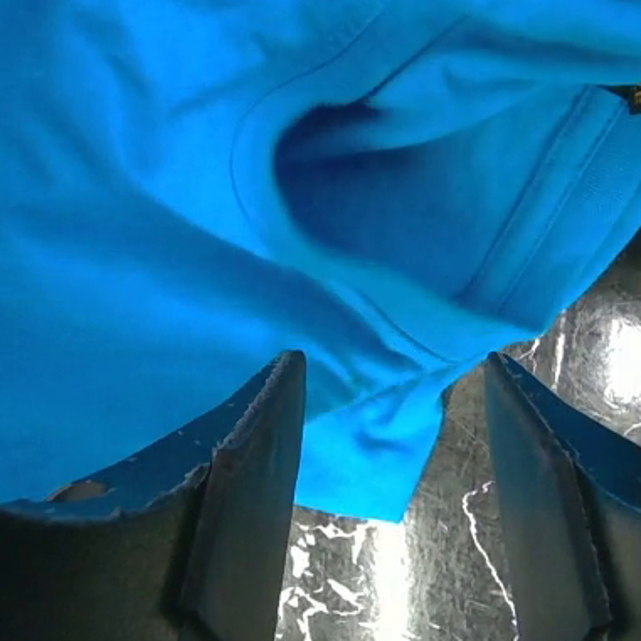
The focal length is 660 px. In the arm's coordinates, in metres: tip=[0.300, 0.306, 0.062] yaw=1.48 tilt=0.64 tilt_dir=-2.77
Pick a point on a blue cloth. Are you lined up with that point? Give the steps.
Blue cloth: at (194, 125)
Spot straight below the gripper: (431, 321)
Gap right in the image ~ -0.068 m
Gap up in the image ~ 0.051 m
Image right, in the arm's axes = (cos(yaw), sin(yaw)) = (cos(1.48), sin(1.48)) = (0.091, 0.996)
Image up, in the arm's axes = (-sin(yaw), cos(yaw)) = (-0.996, 0.091)
Move = gap right * image right + gap up * image up = -0.068 * (0.091, 0.996) + 0.051 * (-0.996, 0.091) = (-0.057, -0.063) m
New position = tip + move = (0.300, 0.306) + (-0.057, -0.063) = (0.243, 0.243) m
Length of the move = sqrt((-0.057)**2 + (-0.063)**2) = 0.085 m
Lined up (within 0.02 m)? 0.085 >= 0.02, so no
